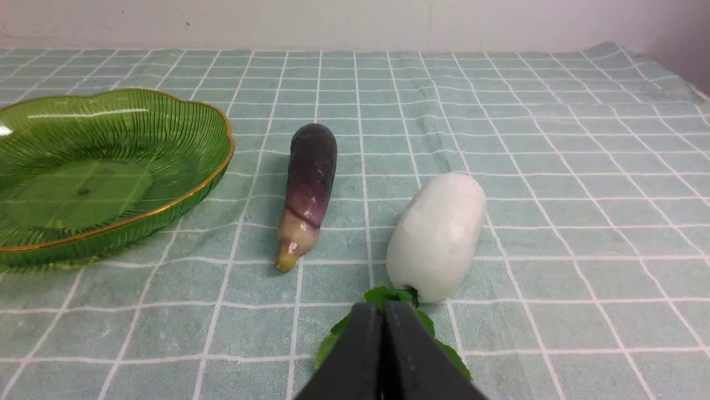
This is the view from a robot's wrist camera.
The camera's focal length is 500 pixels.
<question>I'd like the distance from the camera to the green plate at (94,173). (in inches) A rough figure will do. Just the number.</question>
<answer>17</answer>
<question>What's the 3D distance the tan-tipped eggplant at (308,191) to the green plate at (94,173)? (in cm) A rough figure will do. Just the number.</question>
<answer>21</answer>
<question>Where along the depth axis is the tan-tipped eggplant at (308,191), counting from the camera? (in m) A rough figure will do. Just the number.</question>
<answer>0.37</answer>
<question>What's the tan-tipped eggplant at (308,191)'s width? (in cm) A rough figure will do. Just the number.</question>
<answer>3</answer>
